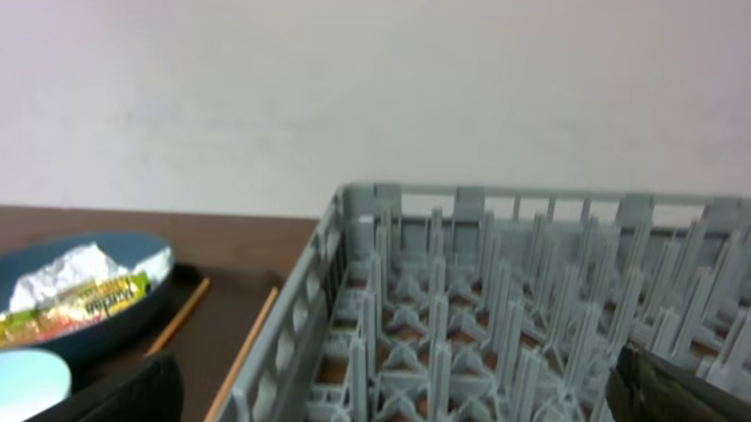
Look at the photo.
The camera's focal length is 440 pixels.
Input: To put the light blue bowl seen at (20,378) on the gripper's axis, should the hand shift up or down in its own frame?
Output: down
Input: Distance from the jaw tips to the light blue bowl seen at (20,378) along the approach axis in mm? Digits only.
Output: 162
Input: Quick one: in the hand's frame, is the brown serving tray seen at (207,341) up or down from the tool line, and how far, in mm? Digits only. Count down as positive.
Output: 189
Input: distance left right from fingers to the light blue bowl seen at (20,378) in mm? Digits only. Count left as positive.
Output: 266
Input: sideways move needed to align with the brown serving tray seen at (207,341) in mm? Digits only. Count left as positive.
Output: 169
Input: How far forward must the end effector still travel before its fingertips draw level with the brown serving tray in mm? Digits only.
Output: 246
